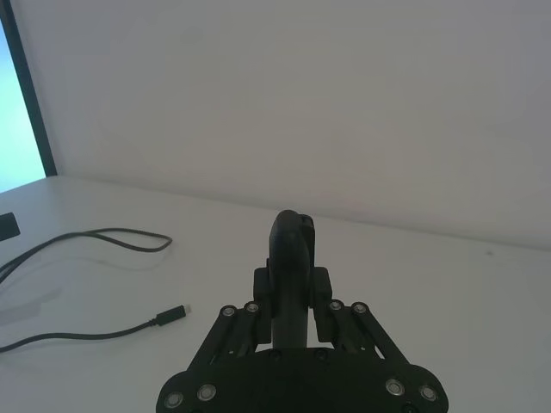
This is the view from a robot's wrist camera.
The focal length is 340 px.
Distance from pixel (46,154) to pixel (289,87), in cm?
~60.9cm
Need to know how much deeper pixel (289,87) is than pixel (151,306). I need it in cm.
~15.8cm
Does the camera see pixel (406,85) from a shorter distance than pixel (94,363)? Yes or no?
No
